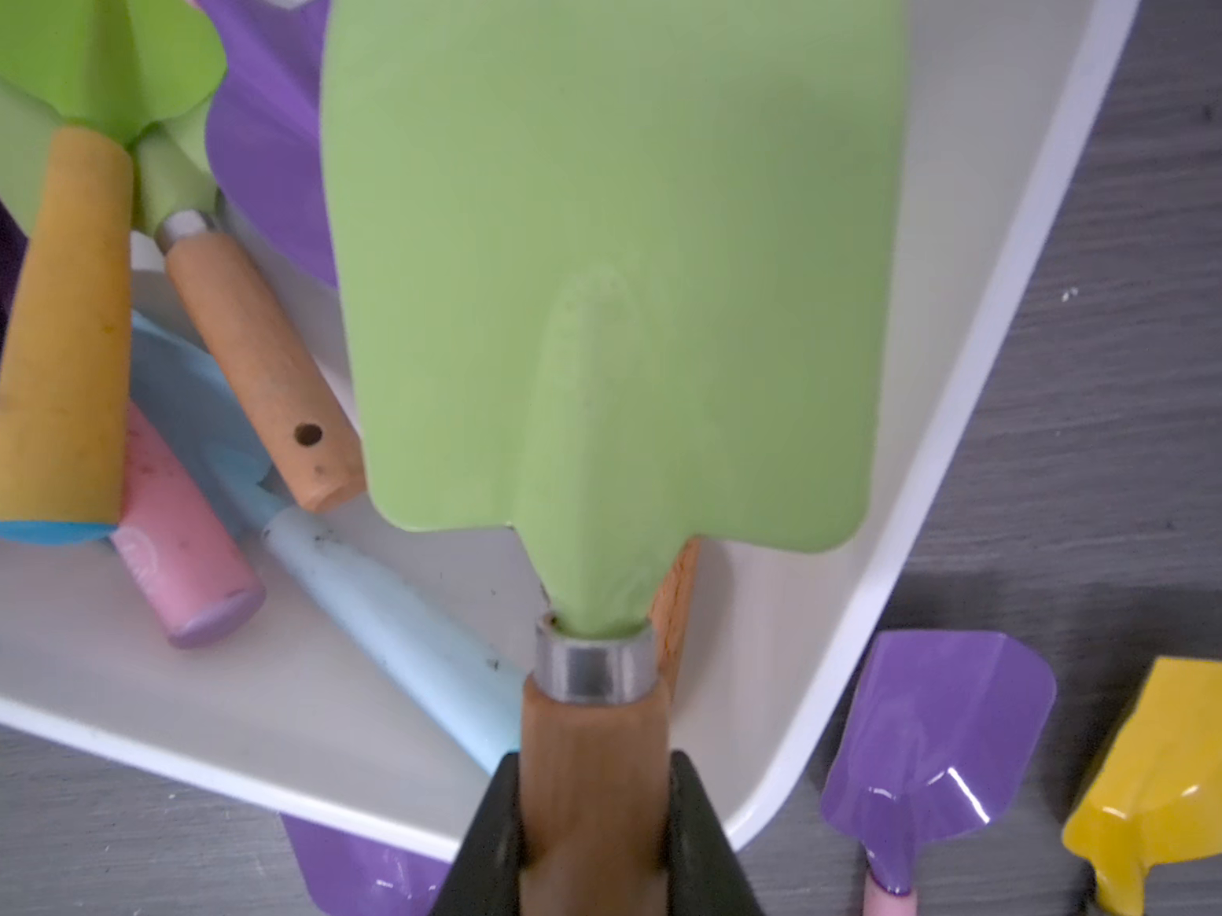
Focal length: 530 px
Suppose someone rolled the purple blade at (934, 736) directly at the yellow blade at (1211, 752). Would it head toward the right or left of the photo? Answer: right
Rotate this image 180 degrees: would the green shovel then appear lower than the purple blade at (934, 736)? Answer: yes
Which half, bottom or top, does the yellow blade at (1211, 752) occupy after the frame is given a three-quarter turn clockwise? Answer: top
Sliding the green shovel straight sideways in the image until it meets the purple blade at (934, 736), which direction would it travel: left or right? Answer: right
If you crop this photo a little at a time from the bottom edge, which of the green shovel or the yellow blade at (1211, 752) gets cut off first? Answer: the yellow blade
